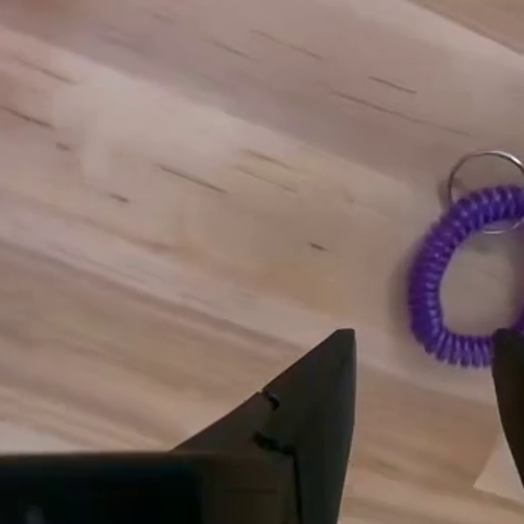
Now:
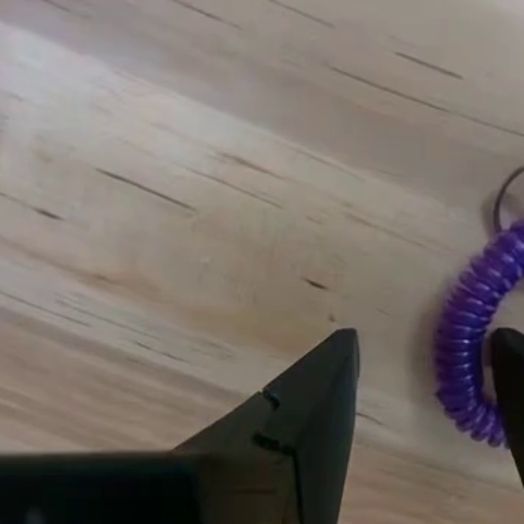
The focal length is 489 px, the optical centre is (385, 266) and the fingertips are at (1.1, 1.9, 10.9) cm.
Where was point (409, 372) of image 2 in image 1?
[386, 312]
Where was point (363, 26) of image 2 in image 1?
[346, 59]
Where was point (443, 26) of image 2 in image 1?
[404, 59]
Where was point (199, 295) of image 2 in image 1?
[231, 257]
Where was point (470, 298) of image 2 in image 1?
[430, 253]
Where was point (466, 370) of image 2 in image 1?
[431, 306]
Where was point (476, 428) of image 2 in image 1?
[439, 350]
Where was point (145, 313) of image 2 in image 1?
[191, 272]
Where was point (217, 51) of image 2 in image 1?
[242, 78]
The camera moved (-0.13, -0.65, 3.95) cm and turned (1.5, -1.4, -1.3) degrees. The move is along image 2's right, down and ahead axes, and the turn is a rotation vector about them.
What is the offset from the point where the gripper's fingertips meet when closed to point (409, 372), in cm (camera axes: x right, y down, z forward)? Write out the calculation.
Same point in image 1: (386, 312)
Lens distortion: small
Without the rotation = (386, 312) rotated by (-1.5, 1.4, 1.3) degrees = (397, 325)
Parallax in y = 325 - 372 = -47 px
Pixels from centre = 325 - 266 = 59 px
Depth = (focal length * move down - pixels from centre * move ahead) / parallax = (489 * (-0.65) - 59 * 3.95) / (-47) = (-317.85 - 233.05) / (-47) = -550.9 / (-47) = 11.7 cm
Right of the camera = (x - centre x) * depth / focal length = (409 - 385) * 11.7 / 489 = 0.6 cm
Down from the camera = (y - centre y) * depth / focal length = (372 - 266) * 11.7 / 489 = 2.5 cm
From the fingertips = (right, down, depth) - fingertips = (0.6, 2.5, 11.7) - (1.1, 1.9, 10.9) = (-0.5, 0.6, 0.8) cm
Is that point where the fingertips would close? yes
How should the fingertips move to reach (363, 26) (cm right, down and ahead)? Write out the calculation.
Same point in image 1: (346, 59)
Lens distortion: small
Without the rotation = (346, 59) rotated by (-1.5, 1.4, 1.3) degrees = (363, 74)
Parallax in y = 74 - 26 = 48 px
Pixels from centre = 74 - 266 = -192 px
Depth = (focal length * move down - pixels from centre * move ahead) / parallax = (489 * (-0.65) - (-192) * 3.95) / 48 = (-317.85 - (-758.4)) / 48 = 440.55 / 48 = 9.2 cm
Right of the camera = (x - centre x) * depth / focal length = (363 - 385) * 9.2 / 489 = -0.4 cm
Down from the camera = (y - centre y) * depth / focal length = (26 - 266) * 9.2 / 489 = -4.5 cm
From the fingertips = (right, down, depth) - fingertips = (-0.4, -4.5, 9.2) - (1.1, 1.9, 10.9) = (-1.5, -6.4, -1.7) cm
Is that point where the fingertips would close? no
